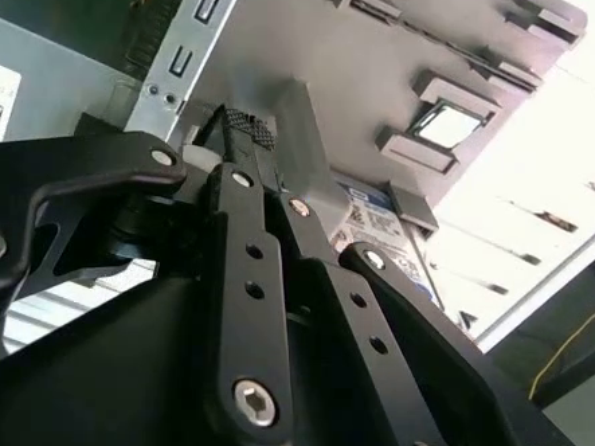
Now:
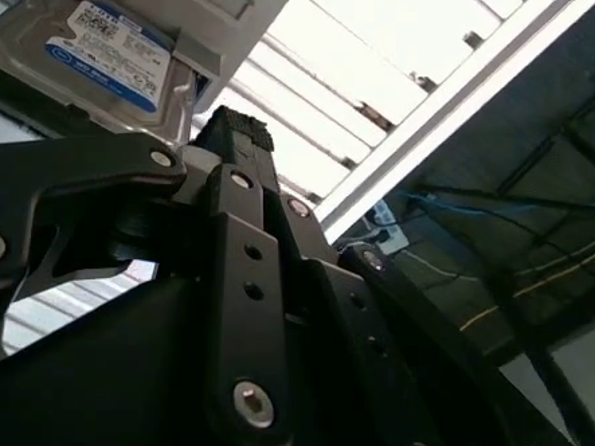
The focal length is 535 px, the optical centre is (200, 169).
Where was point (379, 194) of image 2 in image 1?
[560, 282]
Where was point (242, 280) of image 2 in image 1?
on the gripper
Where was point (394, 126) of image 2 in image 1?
[576, 227]
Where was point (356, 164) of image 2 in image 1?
[539, 260]
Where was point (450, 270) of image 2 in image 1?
hidden
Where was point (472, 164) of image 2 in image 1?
hidden
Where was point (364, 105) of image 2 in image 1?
[546, 213]
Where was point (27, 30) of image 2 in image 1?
hidden
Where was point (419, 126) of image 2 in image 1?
out of view
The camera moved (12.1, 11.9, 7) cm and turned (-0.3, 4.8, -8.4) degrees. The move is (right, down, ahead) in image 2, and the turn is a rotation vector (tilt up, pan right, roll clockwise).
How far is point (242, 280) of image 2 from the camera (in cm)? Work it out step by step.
Match in image 1: it moves with the camera, so can't triangulate
Depth ≈ 8.8 cm
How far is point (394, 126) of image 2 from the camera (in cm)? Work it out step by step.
Match in image 1: (576, 227)
Lens distortion: small
Without the rotation = (576, 227) rotated by (0.3, -4.8, 8.4) degrees = (501, 270)
Disparity in y = 270 - 126 = 144 px
Pixels from centre = 270 - 169 = 101 px
Depth = (focal length · move down - pixels from centre · move ahead) / disparity = (535 · 11.9 - 101 · 7) / 144 = (6366.5 - 707) / 144 = 5659.5 / 144 = 39.3 cm
